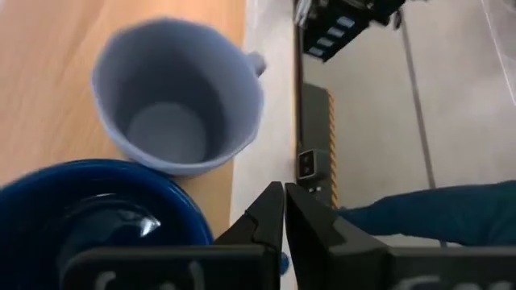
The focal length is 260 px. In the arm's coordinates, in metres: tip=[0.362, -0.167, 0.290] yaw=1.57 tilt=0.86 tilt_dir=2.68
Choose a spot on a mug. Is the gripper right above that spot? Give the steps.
Mug: pixel (178, 93)
Spot straight below the gripper: (201, 224)
Offset right in the picture ~ -0.035 m
Offset up in the picture ~ 0.103 m
Picture right, in the arm's axes = (cos(yaw), sin(yaw)) = (cos(1.57), sin(1.57)) = (0.001, 1.000)
Picture up, in the arm's axes = (-sin(yaw), cos(yaw)) = (-1.000, 0.001)
Move = offset right * picture right + offset up * picture up = -0.035 * (0.001, 1.000) + 0.103 * (-1.000, 0.001) = (-0.103, -0.035) m
Target = tip + move = (0.362, -0.167) + (-0.103, -0.035) = (0.259, -0.202) m
Distance to move = sqrt((-0.103)**2 + (-0.035)**2) = 0.109 m
Lined up (within 0.02 m)? 0.109 >= 0.02, so no
